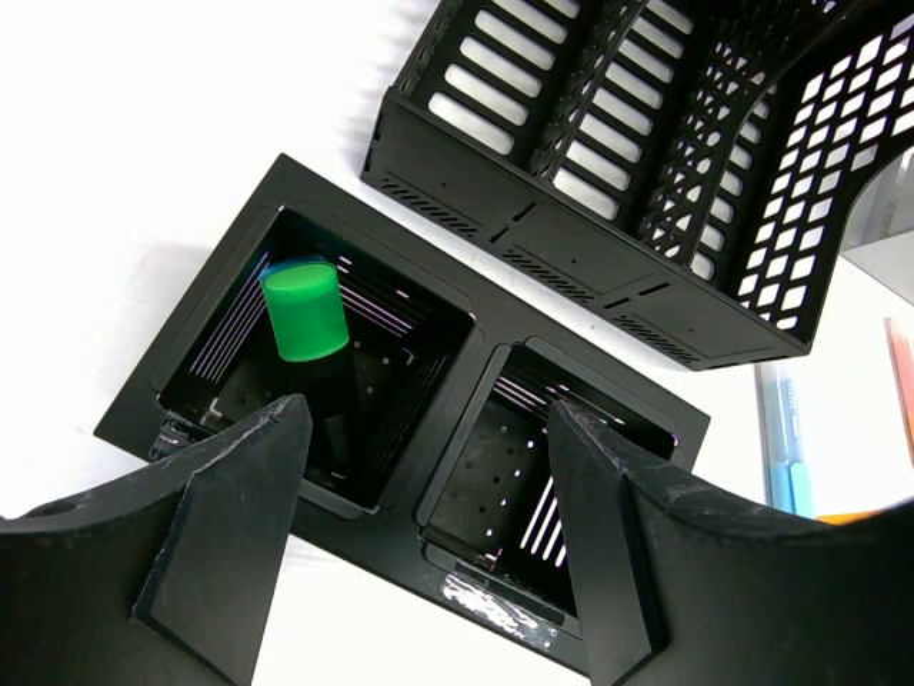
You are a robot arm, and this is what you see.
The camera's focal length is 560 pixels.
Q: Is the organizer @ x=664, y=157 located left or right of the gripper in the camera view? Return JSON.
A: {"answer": "right"}
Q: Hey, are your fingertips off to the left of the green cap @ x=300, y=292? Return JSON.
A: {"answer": false}
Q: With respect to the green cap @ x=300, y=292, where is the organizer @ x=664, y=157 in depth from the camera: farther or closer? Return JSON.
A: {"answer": "farther"}
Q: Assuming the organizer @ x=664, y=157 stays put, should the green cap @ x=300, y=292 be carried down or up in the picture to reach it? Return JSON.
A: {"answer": "up"}
